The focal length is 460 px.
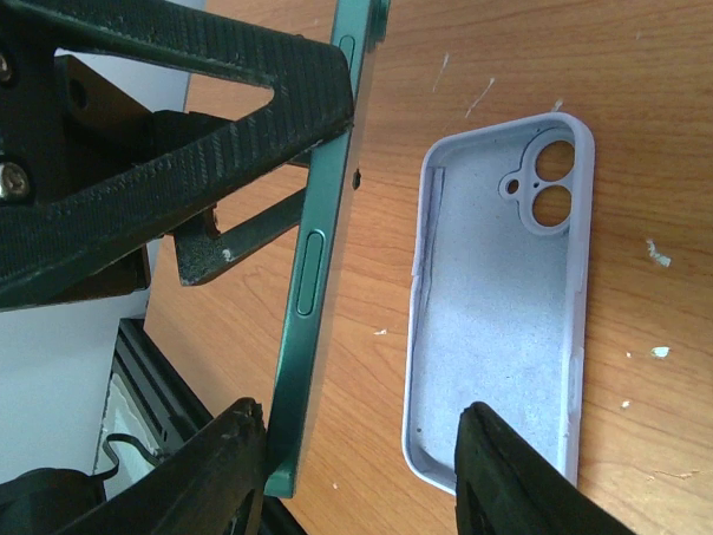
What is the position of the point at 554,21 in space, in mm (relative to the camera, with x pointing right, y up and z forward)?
(79, 99, 182)

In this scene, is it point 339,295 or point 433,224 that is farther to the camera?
point 339,295

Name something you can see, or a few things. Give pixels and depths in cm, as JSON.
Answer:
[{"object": "lavender phone case", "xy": [499, 321], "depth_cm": 19.0}]

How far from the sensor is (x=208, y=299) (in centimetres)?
39.6

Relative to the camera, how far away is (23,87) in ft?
0.272

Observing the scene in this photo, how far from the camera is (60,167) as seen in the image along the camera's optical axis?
0.297 feet

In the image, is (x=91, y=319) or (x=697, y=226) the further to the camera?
(x=91, y=319)

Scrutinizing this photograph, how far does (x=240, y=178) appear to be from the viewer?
0.086 metres

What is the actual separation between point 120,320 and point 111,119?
1.644ft

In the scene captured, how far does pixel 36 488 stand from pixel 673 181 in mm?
358

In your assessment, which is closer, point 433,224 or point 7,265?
point 7,265

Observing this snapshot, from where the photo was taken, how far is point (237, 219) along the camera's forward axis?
36.7 cm

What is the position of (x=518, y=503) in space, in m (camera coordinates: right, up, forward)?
(0.022, -0.032, 0.063)

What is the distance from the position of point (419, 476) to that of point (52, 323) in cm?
50.3

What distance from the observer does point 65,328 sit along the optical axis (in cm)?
54.2

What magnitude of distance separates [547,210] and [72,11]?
0.161 m

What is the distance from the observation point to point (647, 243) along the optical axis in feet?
0.501

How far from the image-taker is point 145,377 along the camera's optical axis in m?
0.488
